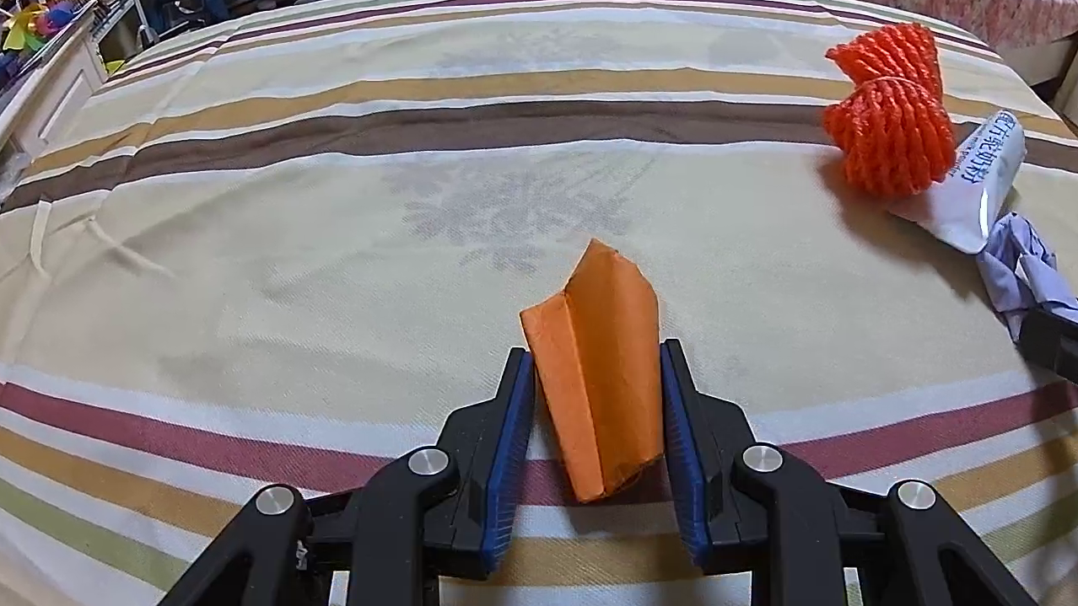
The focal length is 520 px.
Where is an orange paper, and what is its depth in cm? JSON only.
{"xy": [593, 340], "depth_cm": 11.1}
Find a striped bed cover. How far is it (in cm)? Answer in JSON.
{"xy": [283, 249], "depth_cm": 15.9}
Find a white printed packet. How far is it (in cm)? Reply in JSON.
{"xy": [963, 206], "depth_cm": 15.8}
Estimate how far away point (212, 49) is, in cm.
27.8
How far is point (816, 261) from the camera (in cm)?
16.1
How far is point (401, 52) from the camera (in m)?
0.252
